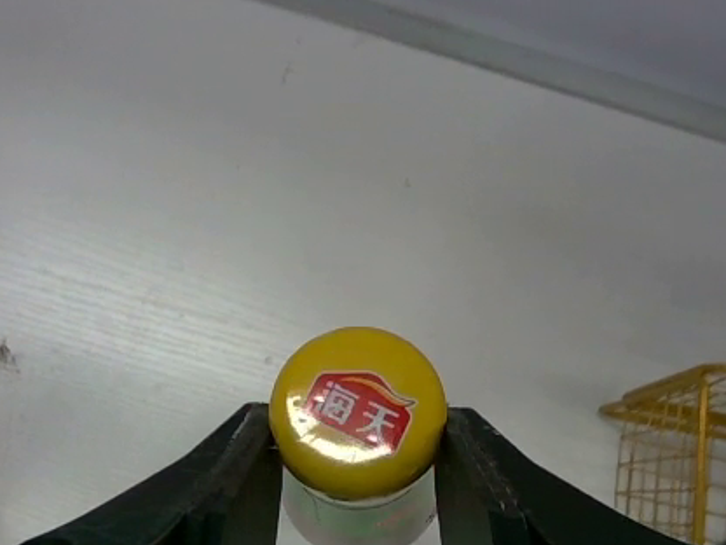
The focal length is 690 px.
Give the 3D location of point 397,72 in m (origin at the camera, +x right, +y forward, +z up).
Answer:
(0.021, 0.436, 0.123)

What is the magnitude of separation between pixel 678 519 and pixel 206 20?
0.401m

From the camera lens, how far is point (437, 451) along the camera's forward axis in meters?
0.127

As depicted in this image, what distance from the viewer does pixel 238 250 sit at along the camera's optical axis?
39.1 cm

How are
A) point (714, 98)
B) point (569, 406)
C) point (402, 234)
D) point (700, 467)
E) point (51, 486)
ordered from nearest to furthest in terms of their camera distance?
point (700, 467) < point (51, 486) < point (569, 406) < point (402, 234) < point (714, 98)

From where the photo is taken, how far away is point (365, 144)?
0.419 metres

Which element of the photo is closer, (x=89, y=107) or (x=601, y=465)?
(x=601, y=465)

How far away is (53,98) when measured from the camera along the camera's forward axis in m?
0.415

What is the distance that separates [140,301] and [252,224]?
2.98 inches

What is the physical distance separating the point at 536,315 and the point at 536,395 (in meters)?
0.046

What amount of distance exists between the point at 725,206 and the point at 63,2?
0.427 meters

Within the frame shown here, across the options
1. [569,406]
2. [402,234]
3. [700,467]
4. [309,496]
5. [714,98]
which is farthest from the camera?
[714,98]

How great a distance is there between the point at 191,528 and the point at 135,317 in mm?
314

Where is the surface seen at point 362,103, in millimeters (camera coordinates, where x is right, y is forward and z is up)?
(-1, 427, 102)

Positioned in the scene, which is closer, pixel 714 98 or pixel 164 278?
pixel 164 278

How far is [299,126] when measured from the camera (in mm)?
419

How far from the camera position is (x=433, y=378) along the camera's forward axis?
0.130 metres

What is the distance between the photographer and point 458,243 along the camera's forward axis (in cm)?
40.1

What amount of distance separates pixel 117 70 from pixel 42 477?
9.51 inches

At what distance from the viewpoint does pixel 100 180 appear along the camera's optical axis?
1.311 ft

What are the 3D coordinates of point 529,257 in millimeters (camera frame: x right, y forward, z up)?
(96, 401, 8)

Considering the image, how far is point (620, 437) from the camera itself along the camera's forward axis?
1.212 feet

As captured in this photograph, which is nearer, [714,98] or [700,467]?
[700,467]
